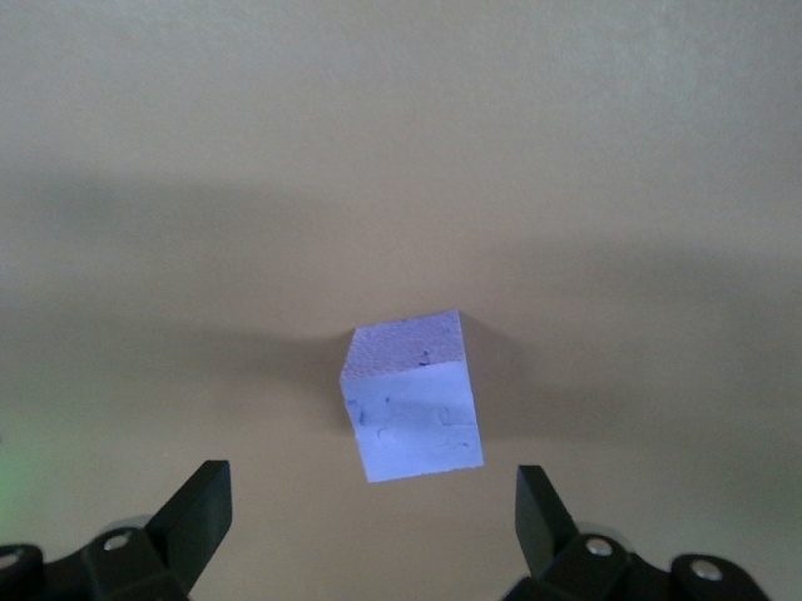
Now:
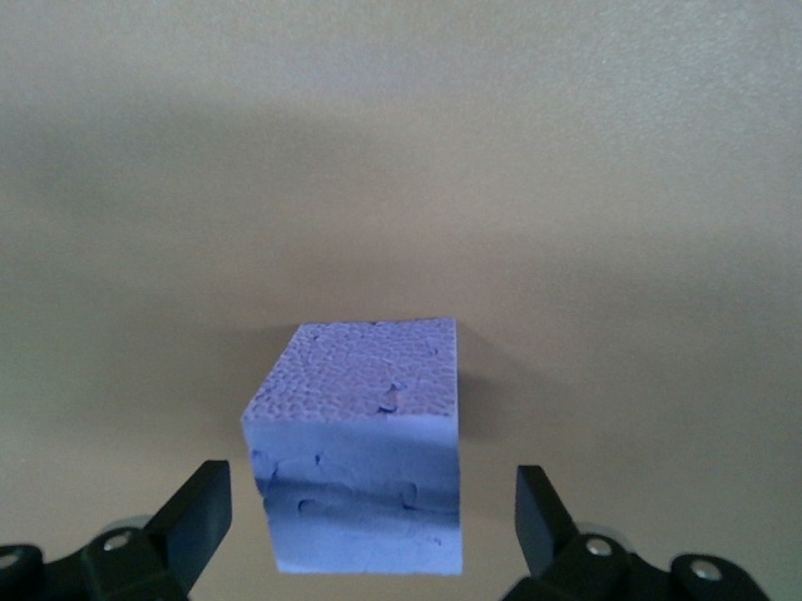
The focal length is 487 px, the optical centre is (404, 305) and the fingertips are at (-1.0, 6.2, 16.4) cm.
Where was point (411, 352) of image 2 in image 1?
[432, 332]
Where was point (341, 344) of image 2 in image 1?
[387, 335]
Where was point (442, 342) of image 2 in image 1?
[451, 324]
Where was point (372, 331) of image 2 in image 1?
[405, 324]
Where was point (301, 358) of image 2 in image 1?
[364, 346]
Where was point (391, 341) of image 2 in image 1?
[418, 328]
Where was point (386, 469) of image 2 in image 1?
[428, 400]
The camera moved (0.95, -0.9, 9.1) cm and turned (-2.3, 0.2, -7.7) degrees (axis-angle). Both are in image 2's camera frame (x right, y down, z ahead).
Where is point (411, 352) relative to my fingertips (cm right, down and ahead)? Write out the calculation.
Same point in image 1: (432, 332)
Lens distortion: small
With the camera's turn undone = (432, 332) rotated by (2.3, -0.2, 7.7) degrees = (428, 316)
Parallax in y = 316 - 352 = -36 px
Pixels from centre = 316 - 305 = 11 px
Depth = (focal length · move down - pixels from centre · move ahead) / parallax = (487 · (-0.9) - 11 · 9.1) / (-36) = (-438.3 - 100.1) / (-36) = -538.4 / (-36) = 15.0 cm
Right of the camera = (x - centre x) · depth / focal length = (411 - 404) · 15.0 / 487 = 0.2 cm
Down from the camera = (y - centre y) · depth / focal length = (352 - 305) · 15.0 / 487 = 1.4 cm
Offset = (right, down, depth) - fingertips = (0.2, 1.4, 15.0) - (-1.0, 6.2, 16.4) = (1.2, -4.8, -1.4) cm
If I closed now, would that point be between the fingertips? no
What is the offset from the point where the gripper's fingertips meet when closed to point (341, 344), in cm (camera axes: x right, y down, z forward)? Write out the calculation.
Same point in image 1: (387, 335)
Lens distortion: small
With the camera's turn undone = (387, 335) rotated by (2.3, -0.2, 7.7) degrees = (383, 313)
Parallax in x = 383 - 341 = 42 px
Pixels from centre = 383 - 404 = -21 px
Depth = (focal length · move right - pixels from centre · move ahead) / parallax = (487 · 0.95 - (-21) · 9.1) / 42 = (462.65 - (-191.1)) / 42 = 653.75 / 42 = 15.6 cm
Right of the camera = (x - centre x) · depth / focal length = (341 - 404) · 15.6 / 487 = -2.0 cm
Down from the camera = (y - centre y) · depth / focal length = (344 - 305) · 15.6 / 487 = 1.2 cm
Offset = (right, down, depth) - fingertips = (-2.0, 1.2, 15.6) - (-1.0, 6.2, 16.4) = (-1.0, -5.0, -0.8) cm
If I closed now, would that point be between the fingertips? no
